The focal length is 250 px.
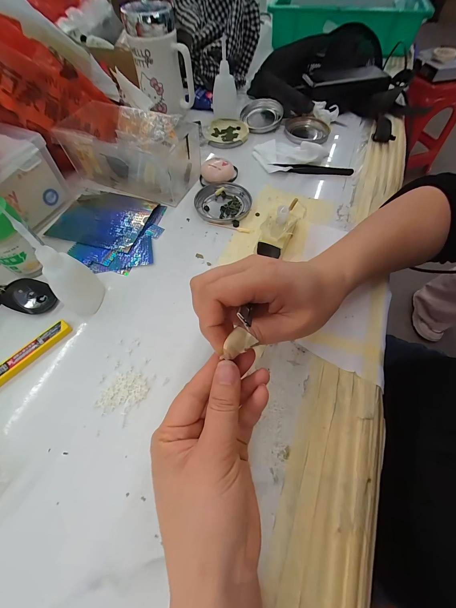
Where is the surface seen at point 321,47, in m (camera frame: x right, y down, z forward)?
(0.199, -0.543, 0.521)

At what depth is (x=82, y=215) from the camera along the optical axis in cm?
34.9

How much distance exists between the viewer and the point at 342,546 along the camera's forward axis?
17.2 cm

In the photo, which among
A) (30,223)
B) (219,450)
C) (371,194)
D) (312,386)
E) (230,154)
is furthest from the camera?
(230,154)

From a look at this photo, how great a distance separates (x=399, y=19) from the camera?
1.801ft

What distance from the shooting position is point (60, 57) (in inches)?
11.62

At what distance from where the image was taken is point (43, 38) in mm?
297

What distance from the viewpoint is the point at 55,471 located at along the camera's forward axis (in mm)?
200

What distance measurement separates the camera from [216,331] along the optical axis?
15.9 centimetres

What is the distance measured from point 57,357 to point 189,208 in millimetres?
244

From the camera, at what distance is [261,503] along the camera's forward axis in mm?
190

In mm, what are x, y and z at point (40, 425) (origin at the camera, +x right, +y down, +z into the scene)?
(-164, 107, 215)

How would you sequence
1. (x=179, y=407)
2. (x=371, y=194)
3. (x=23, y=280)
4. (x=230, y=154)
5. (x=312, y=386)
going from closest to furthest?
(x=179, y=407), (x=312, y=386), (x=23, y=280), (x=371, y=194), (x=230, y=154)

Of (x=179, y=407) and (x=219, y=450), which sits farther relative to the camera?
(x=179, y=407)

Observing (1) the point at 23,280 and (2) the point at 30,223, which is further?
(2) the point at 30,223

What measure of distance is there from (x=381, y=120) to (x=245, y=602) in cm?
62.2

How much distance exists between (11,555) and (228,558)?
165mm

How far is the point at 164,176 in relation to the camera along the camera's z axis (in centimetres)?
31.2

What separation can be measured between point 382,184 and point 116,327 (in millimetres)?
420

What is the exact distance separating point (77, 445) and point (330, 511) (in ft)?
0.68

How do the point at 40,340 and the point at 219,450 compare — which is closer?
the point at 219,450

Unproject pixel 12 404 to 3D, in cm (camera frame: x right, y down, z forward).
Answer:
(-19.5, 9.1, 22.2)

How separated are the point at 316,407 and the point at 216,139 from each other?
459 millimetres
